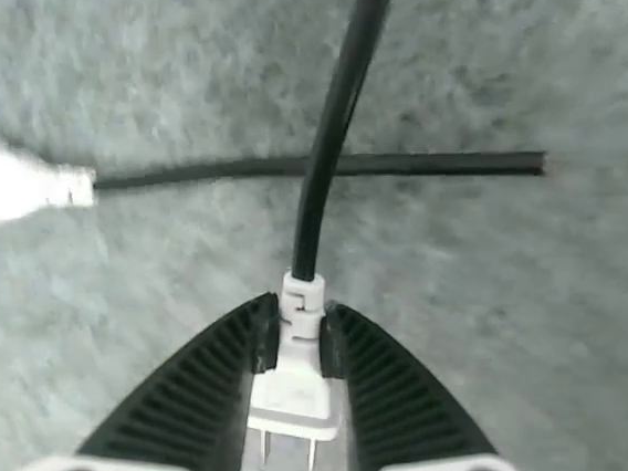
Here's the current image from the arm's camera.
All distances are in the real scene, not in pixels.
Say how far the spot at pixel column 280, row 459 is from the spot at pixel column 616, row 358.
Answer:
I get 4.5 in.
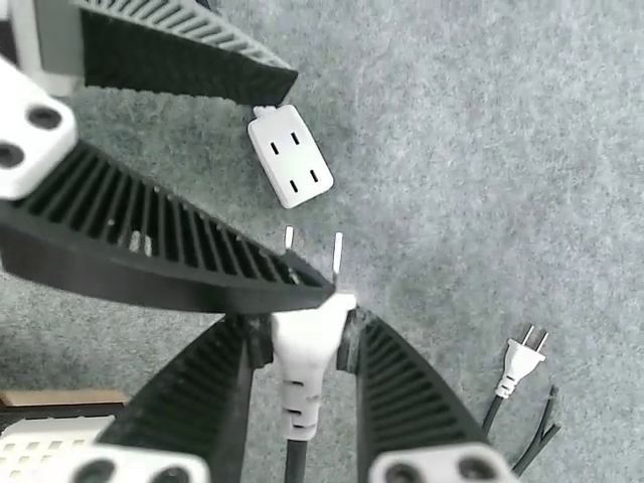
Say how far the spot at pixel column 360, row 229 is from the spot at pixel column 333, row 77.
Answer:
I get 3.6 in.
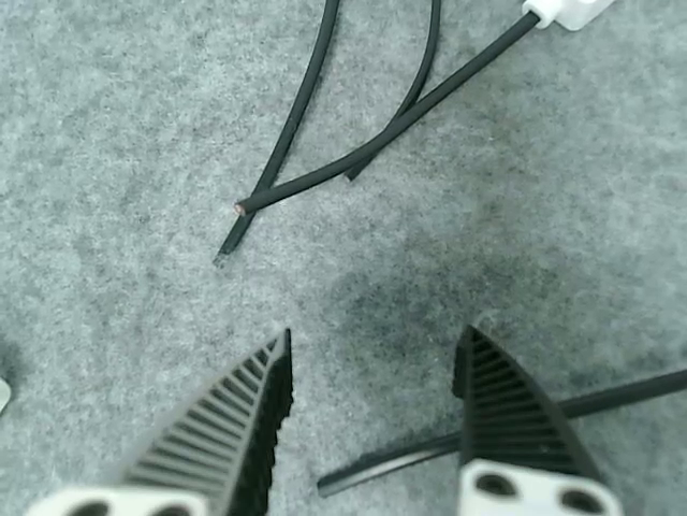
Say how far the spot at pixel column 266, row 83 is from the spot at pixel column 669, row 118.
Answer:
I get 4.6 in.
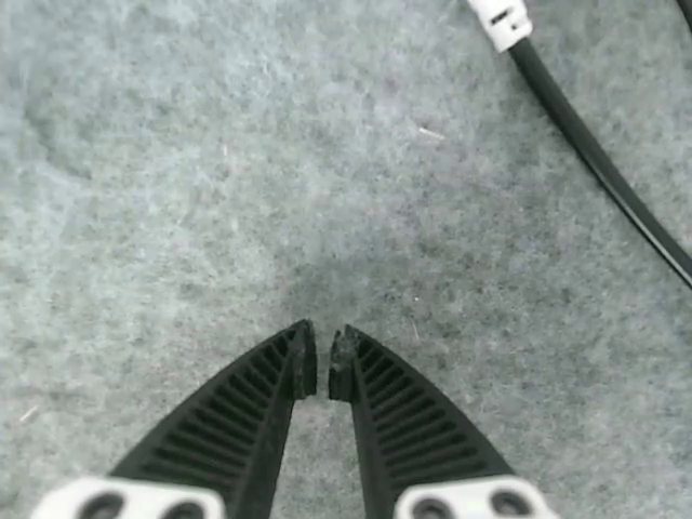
Say how far the spot at pixel column 50, row 429 is from the spot at pixel column 123, row 422.
Answer:
I get 0.7 in.
